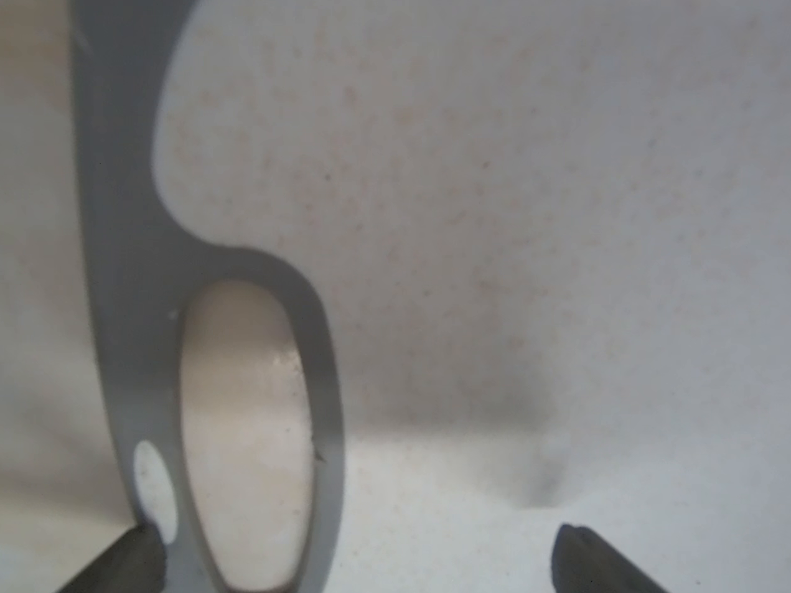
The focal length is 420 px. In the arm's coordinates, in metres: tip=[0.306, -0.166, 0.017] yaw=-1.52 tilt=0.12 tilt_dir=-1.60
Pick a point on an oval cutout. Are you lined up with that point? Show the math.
Oval cutout: at (246, 437)
Spot straight below the gripper: (339, 522)
Gap right in the image ≈ -0.019 m
Gap up in the image ≈ 0.026 m
Image right, in the arm's axes = (cos(yaw), sin(yaw)) = (cos(-1.52), sin(-1.52)) = (0.051, -0.999)
Image up, in the arm's axes = (-sin(yaw), cos(yaw)) = (0.999, 0.051)
Move = gap right × image right + gap up × image up = -0.019 × (0.051, -0.999) + 0.026 × (0.999, 0.051) = (0.025, 0.020) m
New position = tip + move = (0.306, -0.166) + (0.025, 0.020) = (0.331, -0.146) m
Distance to move = √(0.025² + 0.020²) = 0.032 m
Lined up (within 0.02 m)? 0.032 ≥ 0.02, so no
